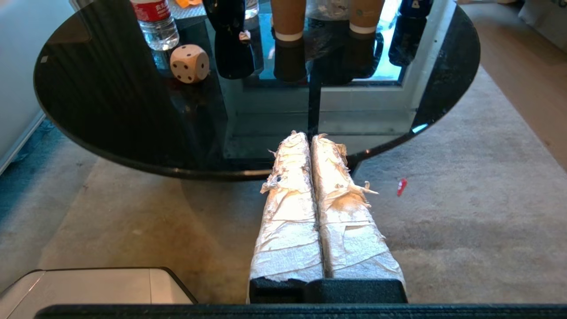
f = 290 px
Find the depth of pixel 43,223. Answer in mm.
823 millimetres
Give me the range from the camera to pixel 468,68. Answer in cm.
51 centimetres
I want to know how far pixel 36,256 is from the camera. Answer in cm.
76 centimetres
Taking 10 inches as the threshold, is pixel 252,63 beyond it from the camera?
yes
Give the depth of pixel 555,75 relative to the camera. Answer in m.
1.18 metres
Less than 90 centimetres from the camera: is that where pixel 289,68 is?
yes
